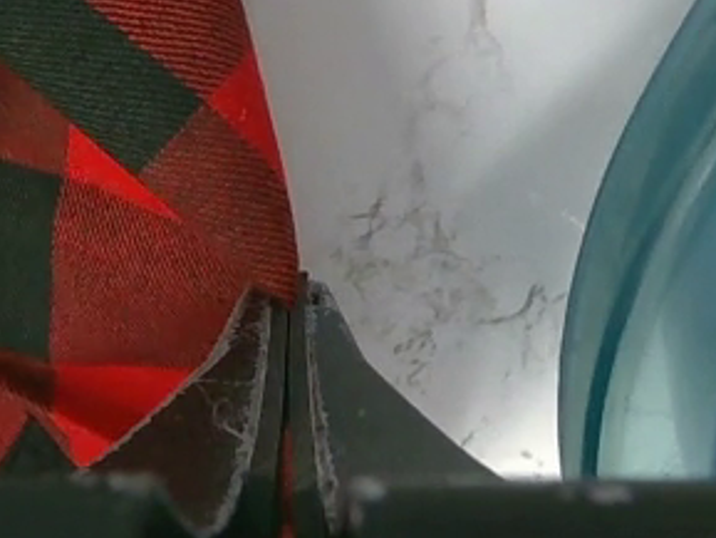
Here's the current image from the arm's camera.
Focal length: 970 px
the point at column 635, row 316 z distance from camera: 0.11 m
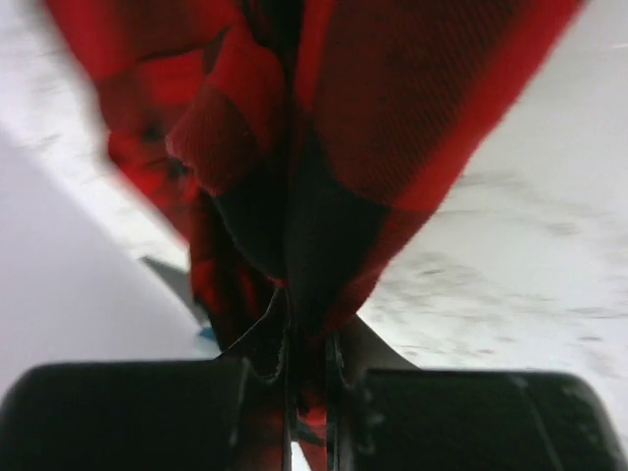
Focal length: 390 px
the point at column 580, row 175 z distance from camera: 0.16 m
